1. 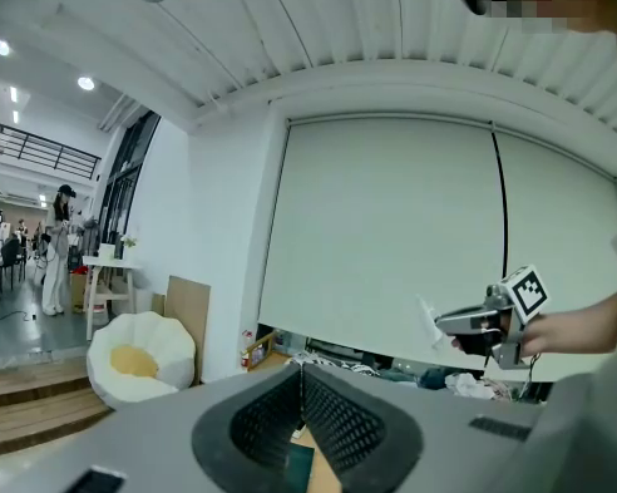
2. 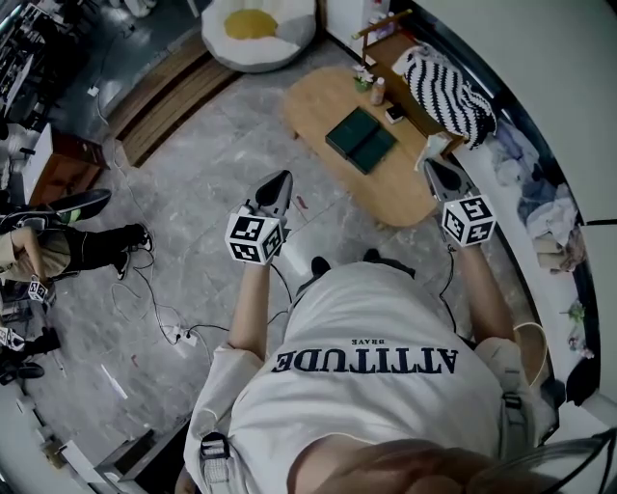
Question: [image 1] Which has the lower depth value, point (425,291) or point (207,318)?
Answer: point (425,291)

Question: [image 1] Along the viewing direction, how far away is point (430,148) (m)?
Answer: 1.27 m

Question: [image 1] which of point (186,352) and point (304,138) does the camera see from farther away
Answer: point (304,138)

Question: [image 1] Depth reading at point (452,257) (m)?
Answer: 1.11 m

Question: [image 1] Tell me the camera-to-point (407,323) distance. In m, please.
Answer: 1.13 m

